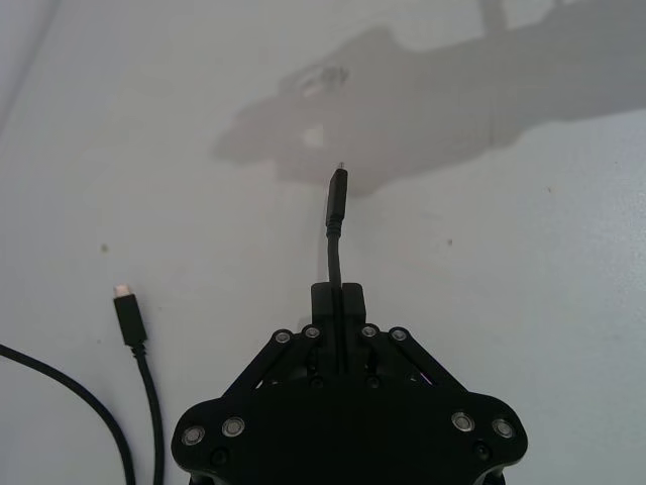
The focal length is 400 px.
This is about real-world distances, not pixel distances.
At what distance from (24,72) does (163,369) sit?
0.337 m

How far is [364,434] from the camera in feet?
0.327

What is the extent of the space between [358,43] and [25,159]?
0.301 metres

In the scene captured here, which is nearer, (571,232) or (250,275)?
(571,232)

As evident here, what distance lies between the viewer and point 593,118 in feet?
0.636

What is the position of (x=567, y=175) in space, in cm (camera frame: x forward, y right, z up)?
(19.1, 11.9, 3.3)

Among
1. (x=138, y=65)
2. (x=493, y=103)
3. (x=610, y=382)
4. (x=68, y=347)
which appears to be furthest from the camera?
(x=138, y=65)

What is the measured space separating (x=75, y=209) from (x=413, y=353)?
286 mm

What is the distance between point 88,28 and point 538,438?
490 millimetres

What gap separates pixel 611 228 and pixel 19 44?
521 mm

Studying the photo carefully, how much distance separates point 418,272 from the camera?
7.94 inches

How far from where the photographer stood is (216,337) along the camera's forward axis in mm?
244

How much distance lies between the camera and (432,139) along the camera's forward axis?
0.218 metres

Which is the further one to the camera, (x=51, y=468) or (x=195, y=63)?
(x=195, y=63)

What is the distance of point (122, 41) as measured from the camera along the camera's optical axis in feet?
1.207

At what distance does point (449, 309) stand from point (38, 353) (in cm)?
28.0

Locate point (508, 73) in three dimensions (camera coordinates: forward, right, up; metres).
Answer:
(0.213, 0.101, 0.093)

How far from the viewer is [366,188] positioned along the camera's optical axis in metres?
0.223

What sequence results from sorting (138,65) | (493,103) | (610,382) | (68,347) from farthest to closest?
1. (138,65)
2. (68,347)
3. (493,103)
4. (610,382)

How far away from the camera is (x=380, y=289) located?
0.206 metres

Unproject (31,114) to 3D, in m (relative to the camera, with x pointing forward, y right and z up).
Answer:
(0.364, -0.269, 0.120)

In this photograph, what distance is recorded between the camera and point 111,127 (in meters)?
0.331

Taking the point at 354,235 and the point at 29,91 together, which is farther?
the point at 29,91
